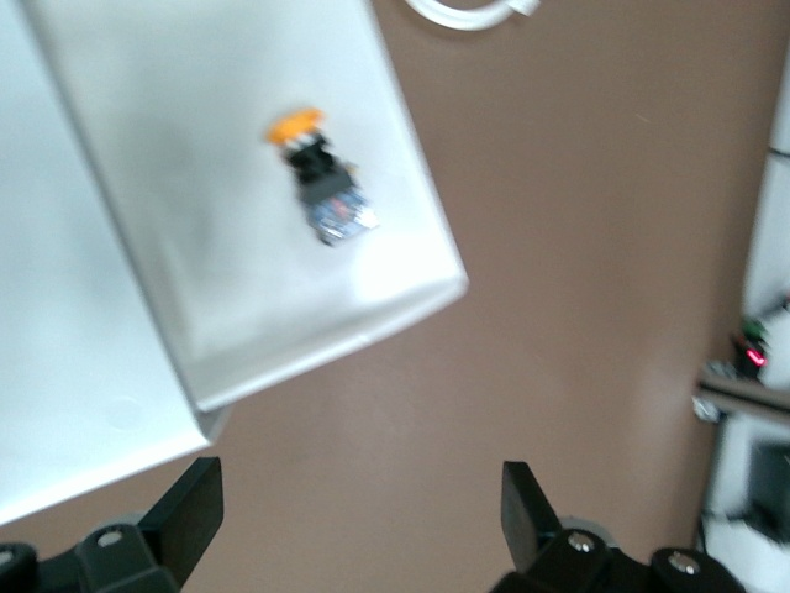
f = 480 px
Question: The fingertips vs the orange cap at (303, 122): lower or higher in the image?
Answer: Lower

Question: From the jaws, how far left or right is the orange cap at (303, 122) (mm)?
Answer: Left: 47 millimetres

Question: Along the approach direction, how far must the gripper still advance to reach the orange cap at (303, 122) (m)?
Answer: 0.154 metres

